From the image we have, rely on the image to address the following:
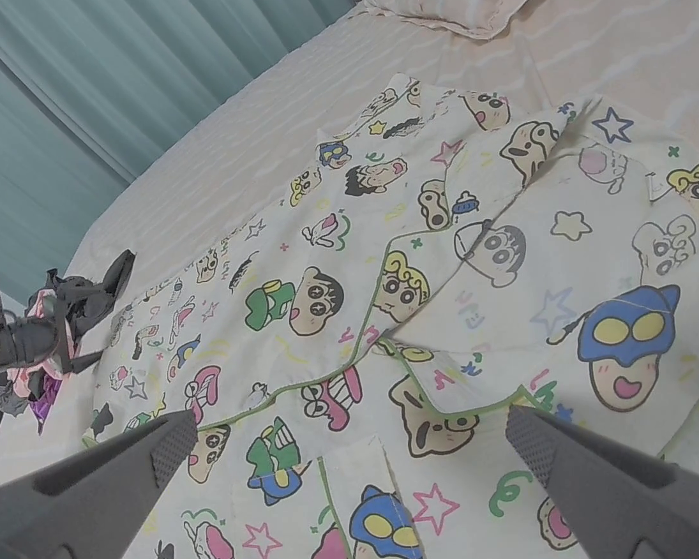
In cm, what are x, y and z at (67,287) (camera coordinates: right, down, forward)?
(-61.7, 3.0, 58.6)

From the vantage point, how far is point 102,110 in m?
1.200

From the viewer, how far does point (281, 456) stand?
193 millimetres

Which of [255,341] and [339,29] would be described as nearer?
[255,341]

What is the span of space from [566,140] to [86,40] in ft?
5.850

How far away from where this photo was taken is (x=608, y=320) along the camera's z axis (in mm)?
117

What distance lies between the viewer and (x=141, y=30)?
1027 millimetres

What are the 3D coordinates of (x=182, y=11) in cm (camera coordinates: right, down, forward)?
(-70.5, -110.7, 102.4)

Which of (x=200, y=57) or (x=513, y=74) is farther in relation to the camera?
(x=200, y=57)

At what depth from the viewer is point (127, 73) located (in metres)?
1.133

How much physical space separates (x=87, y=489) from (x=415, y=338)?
176mm

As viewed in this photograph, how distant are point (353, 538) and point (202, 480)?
126 mm

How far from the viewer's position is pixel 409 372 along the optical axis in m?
0.165

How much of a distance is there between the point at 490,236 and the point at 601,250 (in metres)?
0.069

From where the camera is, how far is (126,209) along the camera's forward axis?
99.1cm

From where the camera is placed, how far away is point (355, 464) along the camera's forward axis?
0.169m

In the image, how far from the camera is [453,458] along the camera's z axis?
0.462ft

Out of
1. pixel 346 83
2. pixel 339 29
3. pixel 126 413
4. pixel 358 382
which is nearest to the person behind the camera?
pixel 358 382

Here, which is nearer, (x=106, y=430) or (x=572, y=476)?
(x=572, y=476)

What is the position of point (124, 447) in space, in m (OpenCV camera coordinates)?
(-0.049, 0.038, 0.060)

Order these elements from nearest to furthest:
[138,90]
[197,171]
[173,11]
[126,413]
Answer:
1. [126,413]
2. [197,171]
3. [173,11]
4. [138,90]

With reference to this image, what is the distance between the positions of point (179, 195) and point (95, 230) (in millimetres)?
932

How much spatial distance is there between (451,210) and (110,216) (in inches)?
55.73
